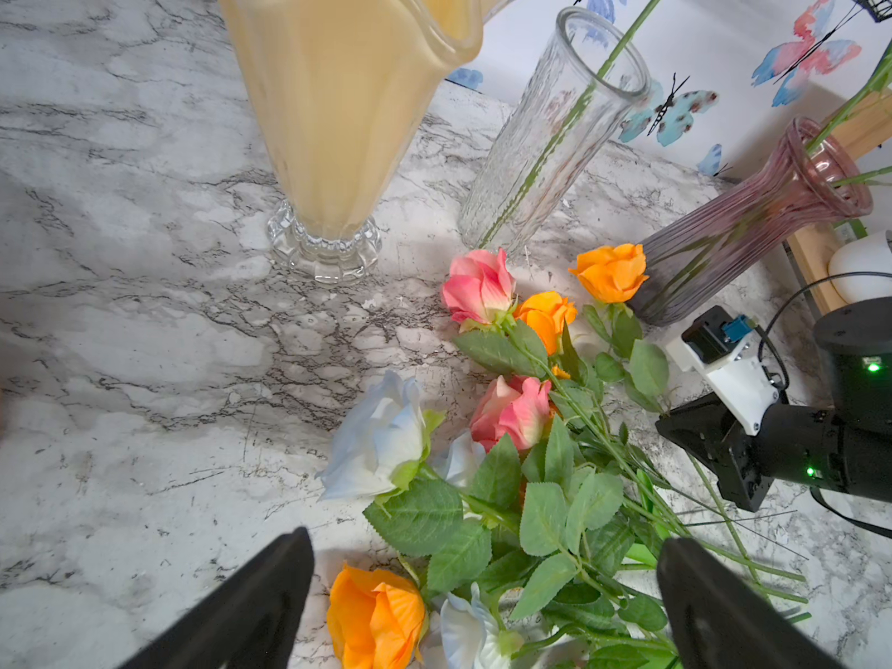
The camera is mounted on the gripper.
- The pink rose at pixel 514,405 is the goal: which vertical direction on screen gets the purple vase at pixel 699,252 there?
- Down
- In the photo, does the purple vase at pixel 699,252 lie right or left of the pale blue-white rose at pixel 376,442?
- Right
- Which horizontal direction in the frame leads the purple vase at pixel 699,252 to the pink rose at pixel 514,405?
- Left
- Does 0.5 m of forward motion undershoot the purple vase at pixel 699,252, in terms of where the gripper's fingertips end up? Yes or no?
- No
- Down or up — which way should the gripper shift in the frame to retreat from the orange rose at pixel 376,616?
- Up
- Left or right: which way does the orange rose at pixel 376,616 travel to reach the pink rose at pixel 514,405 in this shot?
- Right
